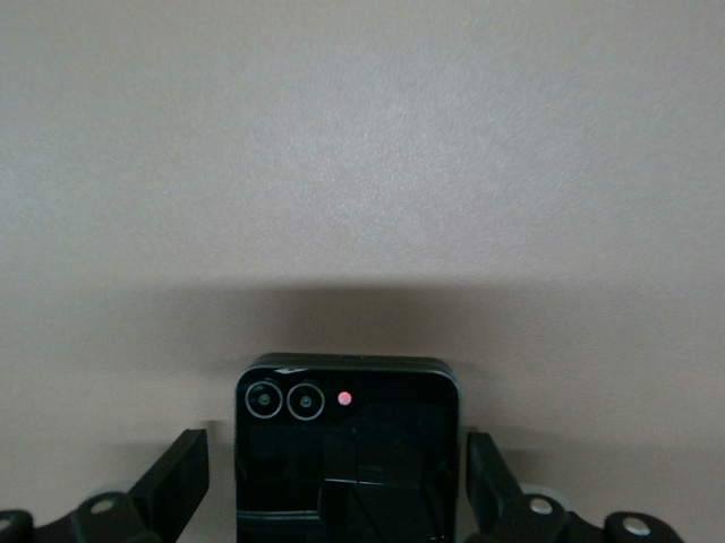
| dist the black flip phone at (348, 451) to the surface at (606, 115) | 131 millimeters. |
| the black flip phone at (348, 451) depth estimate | 132 millimeters. |
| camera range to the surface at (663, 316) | 141 millimeters. |
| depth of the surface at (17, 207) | 147 millimeters. |
